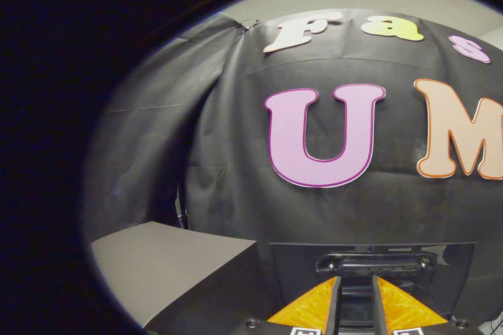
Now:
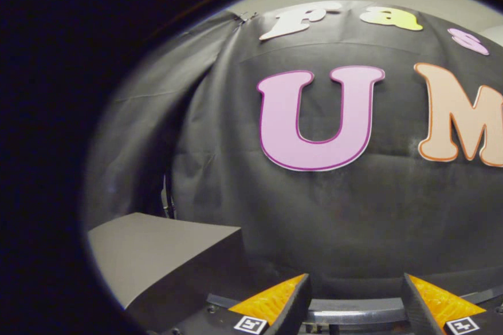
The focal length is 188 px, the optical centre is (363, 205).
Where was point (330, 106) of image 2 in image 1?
[334, 124]
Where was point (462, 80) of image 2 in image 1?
[461, 94]
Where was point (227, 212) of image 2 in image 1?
[239, 224]
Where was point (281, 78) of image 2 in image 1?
[287, 96]
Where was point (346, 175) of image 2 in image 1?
[350, 191]
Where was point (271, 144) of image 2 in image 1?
[280, 162]
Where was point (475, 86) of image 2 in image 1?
[475, 99]
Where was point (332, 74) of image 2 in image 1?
[335, 93]
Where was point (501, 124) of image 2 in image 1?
[501, 137]
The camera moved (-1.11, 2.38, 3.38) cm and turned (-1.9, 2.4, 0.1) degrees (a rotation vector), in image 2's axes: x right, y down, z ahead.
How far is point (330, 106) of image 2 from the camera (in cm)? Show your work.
Match in image 1: (334, 124)
Lens distortion: too large to triangulate
Depth by eye ≈ 34.9 cm
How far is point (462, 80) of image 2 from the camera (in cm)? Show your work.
Match in image 1: (461, 94)
Lens distortion: too large to triangulate
Depth by eye ≈ 33.9 cm
